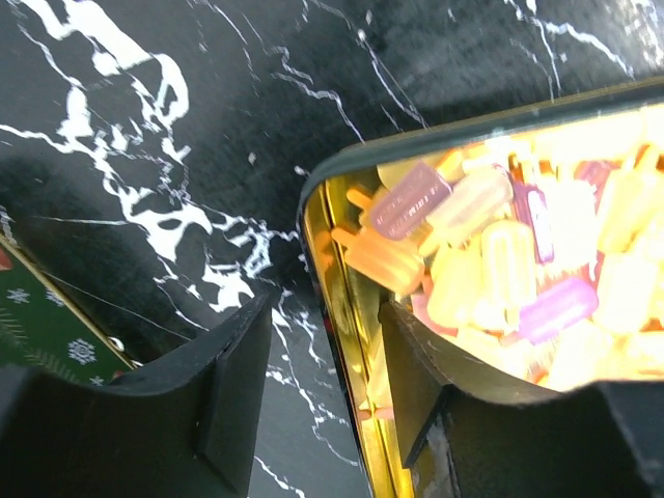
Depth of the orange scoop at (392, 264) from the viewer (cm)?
13.8cm
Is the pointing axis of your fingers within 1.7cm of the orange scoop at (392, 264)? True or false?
false
